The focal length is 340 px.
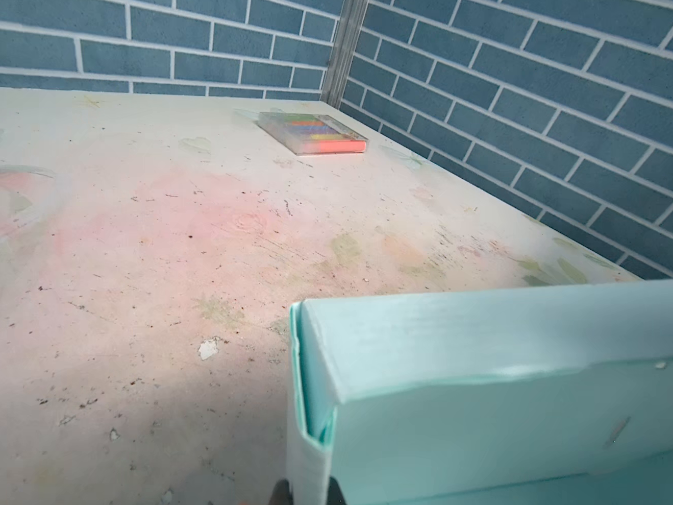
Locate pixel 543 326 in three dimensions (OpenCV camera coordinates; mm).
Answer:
(55, 19, 97)

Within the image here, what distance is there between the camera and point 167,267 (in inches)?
9.02

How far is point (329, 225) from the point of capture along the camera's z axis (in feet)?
1.14

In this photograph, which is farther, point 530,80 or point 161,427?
point 530,80

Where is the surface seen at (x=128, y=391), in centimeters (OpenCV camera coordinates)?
(-10.2, 6.3, 15.3)

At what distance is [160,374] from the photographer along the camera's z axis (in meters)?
0.17

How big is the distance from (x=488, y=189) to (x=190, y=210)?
552mm

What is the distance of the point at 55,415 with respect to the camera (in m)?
0.13

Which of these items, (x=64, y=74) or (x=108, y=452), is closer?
(x=108, y=452)

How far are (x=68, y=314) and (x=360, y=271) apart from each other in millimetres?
211

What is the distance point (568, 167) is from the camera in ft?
1.94

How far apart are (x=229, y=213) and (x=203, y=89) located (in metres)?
0.38

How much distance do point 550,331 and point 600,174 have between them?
1.933 ft

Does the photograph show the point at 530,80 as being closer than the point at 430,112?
Yes

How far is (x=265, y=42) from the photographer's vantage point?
2.087ft

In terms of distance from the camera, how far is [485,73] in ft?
2.09

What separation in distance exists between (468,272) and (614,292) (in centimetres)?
25.2

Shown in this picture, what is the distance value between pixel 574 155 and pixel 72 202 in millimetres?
660

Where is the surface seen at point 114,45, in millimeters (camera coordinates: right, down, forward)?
(-295, -253, 459)

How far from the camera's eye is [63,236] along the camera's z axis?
221 mm

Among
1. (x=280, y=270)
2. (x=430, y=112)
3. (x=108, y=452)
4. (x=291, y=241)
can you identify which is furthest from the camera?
(x=430, y=112)

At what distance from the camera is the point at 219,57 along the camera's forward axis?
58.3 centimetres

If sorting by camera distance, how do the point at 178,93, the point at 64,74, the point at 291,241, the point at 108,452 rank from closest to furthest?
the point at 108,452
the point at 291,241
the point at 64,74
the point at 178,93
